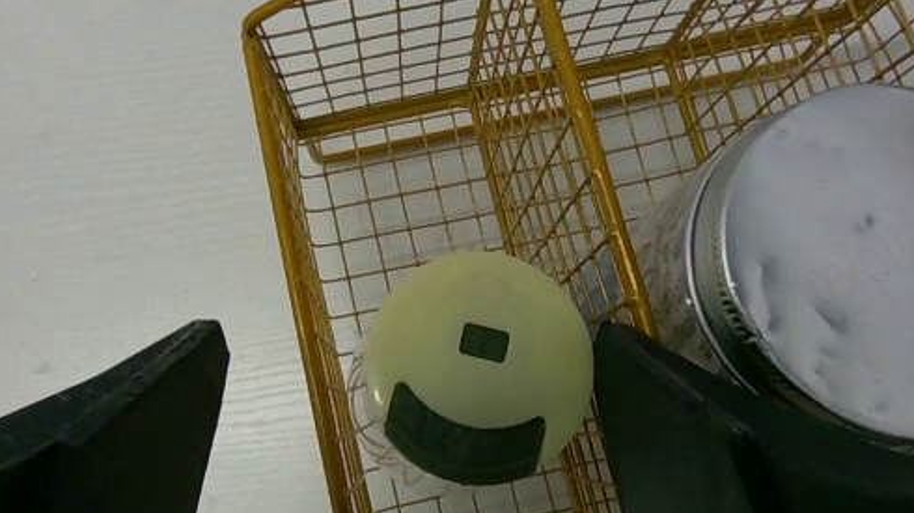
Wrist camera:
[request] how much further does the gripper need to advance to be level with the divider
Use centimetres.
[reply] 4.3 centimeters
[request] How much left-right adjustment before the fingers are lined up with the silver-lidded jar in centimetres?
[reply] right: 7.2 centimeters
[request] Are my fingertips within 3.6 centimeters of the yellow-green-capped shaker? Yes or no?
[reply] yes
